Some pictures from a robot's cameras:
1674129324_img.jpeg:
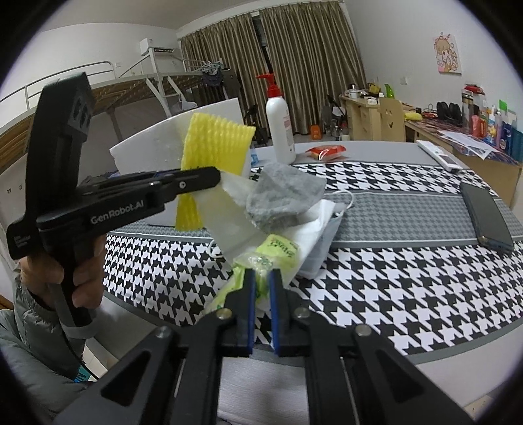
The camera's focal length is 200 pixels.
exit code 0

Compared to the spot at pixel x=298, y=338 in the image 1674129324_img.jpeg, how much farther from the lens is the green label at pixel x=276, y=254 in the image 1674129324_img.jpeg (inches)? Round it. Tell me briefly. About 3 inches.
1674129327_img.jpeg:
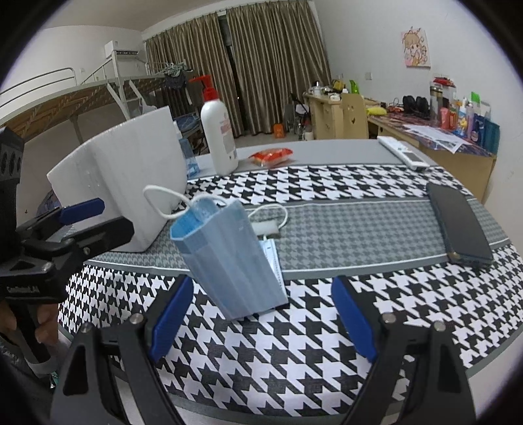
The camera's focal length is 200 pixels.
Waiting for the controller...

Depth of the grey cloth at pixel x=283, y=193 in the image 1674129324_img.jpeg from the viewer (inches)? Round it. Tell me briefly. Somewhere near 6 inches.
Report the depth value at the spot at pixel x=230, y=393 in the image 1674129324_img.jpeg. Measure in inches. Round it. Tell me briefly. Roughly 4 inches.
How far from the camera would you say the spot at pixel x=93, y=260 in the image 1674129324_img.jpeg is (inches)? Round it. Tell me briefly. It's 4 inches away.
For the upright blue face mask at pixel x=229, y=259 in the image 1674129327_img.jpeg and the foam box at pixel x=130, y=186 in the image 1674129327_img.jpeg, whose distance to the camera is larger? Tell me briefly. The foam box, by depth.
